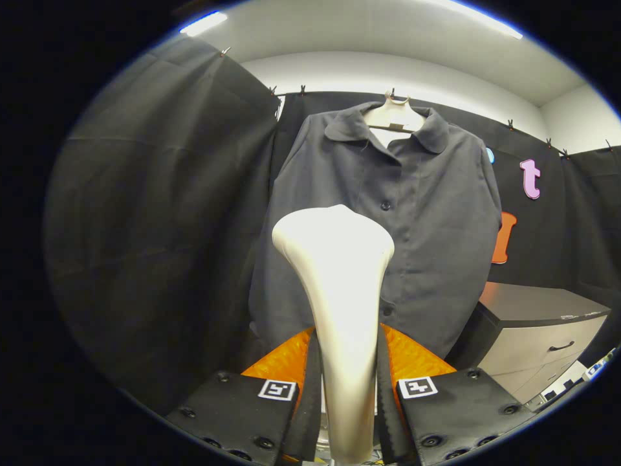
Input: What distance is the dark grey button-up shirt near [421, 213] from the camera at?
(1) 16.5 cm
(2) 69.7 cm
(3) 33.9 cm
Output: 3
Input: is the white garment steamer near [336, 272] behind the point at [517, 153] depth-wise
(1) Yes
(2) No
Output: 2
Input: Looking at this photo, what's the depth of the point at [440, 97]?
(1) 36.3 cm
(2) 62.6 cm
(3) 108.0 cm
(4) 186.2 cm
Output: 3
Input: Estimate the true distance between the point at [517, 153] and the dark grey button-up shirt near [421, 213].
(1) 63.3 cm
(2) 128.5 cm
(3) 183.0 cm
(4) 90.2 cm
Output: 2
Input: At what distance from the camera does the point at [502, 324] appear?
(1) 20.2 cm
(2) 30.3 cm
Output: 1
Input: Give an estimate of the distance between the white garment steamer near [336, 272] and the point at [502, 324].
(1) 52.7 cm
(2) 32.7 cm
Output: 2
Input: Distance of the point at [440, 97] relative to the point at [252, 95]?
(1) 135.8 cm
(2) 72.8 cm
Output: 1
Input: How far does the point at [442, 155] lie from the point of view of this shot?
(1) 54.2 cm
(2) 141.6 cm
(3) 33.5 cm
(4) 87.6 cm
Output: 3
